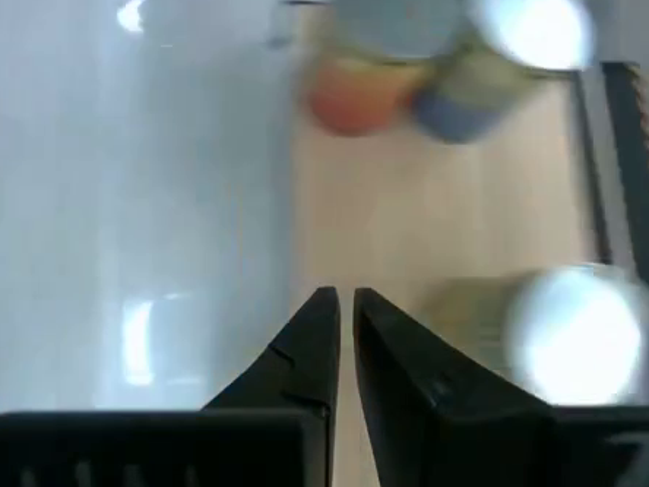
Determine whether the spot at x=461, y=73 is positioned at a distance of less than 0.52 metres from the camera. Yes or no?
yes
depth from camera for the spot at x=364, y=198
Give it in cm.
around 29.7 centimetres
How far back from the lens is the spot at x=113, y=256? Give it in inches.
around 12.1 inches
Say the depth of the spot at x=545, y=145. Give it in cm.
around 31.8 centimetres
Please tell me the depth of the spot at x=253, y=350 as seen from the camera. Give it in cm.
around 31.3 centimetres
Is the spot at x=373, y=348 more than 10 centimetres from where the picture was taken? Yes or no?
no
